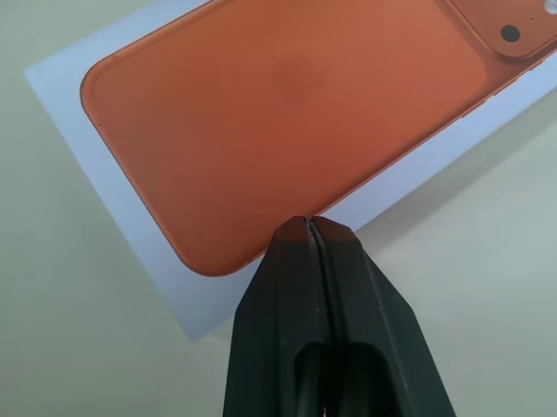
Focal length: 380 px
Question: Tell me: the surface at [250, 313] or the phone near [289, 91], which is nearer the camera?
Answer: The surface at [250, 313]

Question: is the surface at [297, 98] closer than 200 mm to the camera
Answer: Yes

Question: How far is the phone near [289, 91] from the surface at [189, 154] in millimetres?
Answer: Approx. 36 mm

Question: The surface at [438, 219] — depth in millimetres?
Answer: Approx. 128 mm

